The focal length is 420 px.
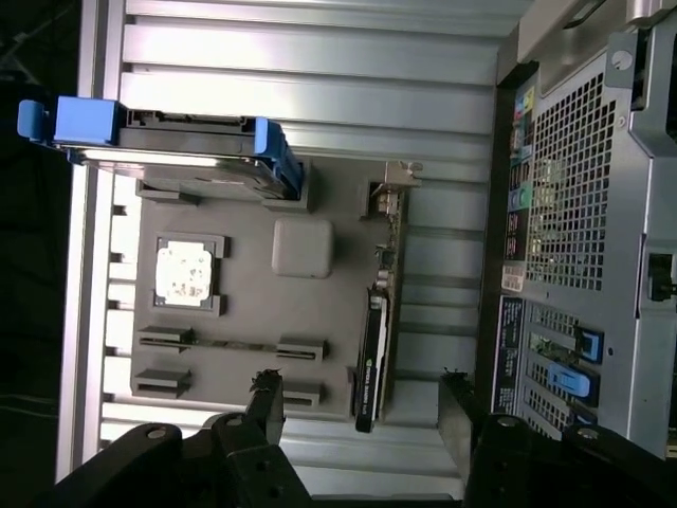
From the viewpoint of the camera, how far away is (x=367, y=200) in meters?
0.299

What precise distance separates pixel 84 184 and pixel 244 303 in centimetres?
17.0

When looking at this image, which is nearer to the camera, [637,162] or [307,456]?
[637,162]

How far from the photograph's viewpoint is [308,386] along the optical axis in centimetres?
33.2

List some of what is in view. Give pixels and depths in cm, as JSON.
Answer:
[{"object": "matte grey tray", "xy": [248, 316], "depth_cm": 34.2}]

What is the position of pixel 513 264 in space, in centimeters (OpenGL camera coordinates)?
(12.9, -0.4, -30.4)

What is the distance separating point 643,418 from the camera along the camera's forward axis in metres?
0.173

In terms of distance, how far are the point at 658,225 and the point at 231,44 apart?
326 millimetres

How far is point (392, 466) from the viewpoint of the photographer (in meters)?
0.347

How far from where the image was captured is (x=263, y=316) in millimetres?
342

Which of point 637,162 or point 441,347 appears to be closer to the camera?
point 637,162

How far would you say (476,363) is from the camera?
327 mm

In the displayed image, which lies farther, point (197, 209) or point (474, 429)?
point (197, 209)

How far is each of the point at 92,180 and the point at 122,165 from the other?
6.93 inches

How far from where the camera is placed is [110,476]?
0.255 ft

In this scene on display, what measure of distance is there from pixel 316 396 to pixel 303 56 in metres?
0.273

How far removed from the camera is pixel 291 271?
19.9 cm

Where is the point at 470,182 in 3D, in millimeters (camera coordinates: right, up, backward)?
(109, 63, -340)
